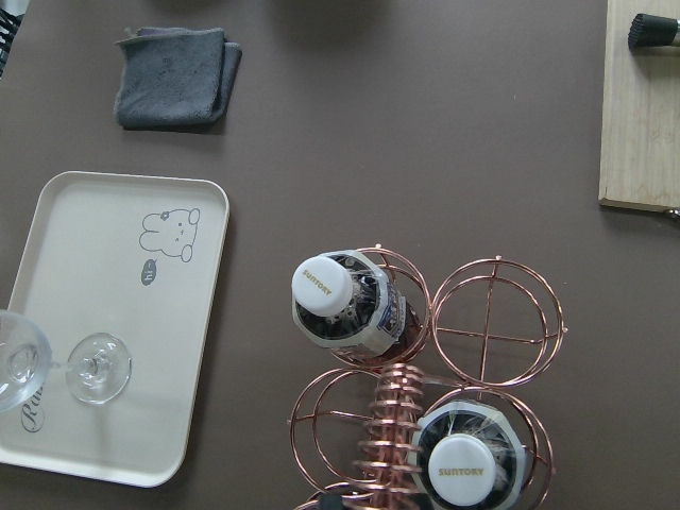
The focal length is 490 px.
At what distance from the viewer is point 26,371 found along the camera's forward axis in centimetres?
35.9

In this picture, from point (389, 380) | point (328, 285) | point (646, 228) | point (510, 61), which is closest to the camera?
point (328, 285)

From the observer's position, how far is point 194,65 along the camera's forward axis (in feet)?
1.873

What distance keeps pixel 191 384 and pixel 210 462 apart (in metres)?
0.076

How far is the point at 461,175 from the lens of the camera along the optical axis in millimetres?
510

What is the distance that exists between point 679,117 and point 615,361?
25.1cm

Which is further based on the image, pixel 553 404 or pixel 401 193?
pixel 401 193

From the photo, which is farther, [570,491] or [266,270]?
[266,270]

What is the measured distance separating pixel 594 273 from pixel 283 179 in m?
0.326

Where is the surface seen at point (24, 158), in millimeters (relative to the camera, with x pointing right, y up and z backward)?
(-370, 116, -577)

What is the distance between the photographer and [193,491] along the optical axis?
464 millimetres

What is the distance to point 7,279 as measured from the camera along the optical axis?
538mm

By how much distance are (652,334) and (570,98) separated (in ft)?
0.821

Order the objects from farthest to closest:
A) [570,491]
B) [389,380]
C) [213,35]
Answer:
1. [213,35]
2. [570,491]
3. [389,380]

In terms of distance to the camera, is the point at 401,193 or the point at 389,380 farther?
the point at 401,193

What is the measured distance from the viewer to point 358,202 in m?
0.517

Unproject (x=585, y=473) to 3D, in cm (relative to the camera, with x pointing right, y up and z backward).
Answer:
(21.4, -18.8, -43.0)

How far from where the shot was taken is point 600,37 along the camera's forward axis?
1.738 feet

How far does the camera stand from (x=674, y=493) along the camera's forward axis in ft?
1.370

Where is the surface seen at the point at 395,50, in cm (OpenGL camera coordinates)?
(6.2, 23.4, -55.6)

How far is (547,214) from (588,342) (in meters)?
0.128

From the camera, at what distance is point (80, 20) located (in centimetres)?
61.9

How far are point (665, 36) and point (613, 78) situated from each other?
0.055 m
